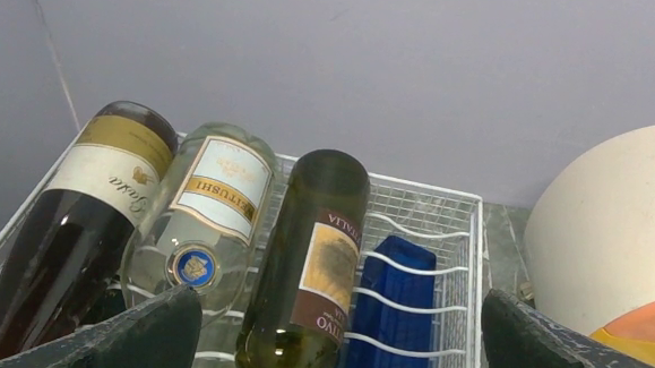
From the brown label near (322, 304), the spot where the wine rack near (402, 207) is lies, in the camera's frame, 70 mm to the right, 78 mm up and 170 mm forward.
direction to move the wine bottle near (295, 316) to reach the wine rack near (402, 207), left or right: right
the wine bottle is the destination; in depth from the camera, the wine rack near (402, 207) goes closer
